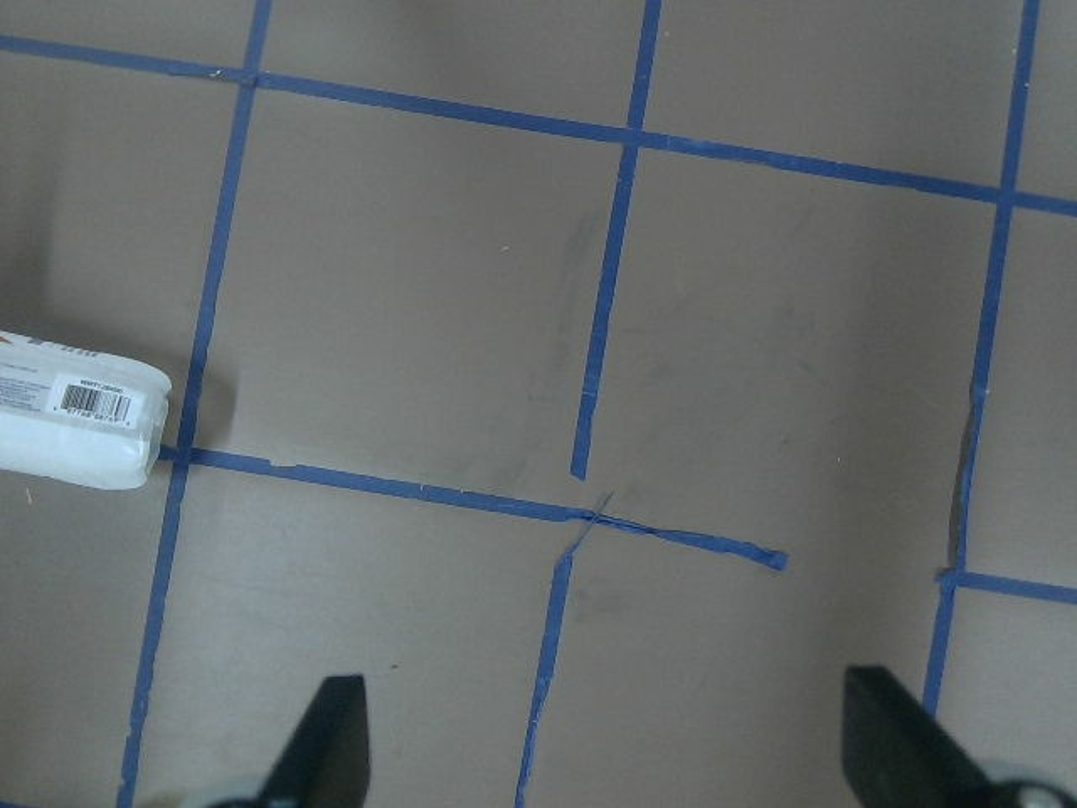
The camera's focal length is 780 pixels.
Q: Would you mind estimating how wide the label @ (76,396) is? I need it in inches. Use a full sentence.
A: The span of the label @ (76,396) from edge to edge is 0.9 in.
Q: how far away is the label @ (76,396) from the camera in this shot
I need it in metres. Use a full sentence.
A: The label @ (76,396) is at a depth of 0.420 m.
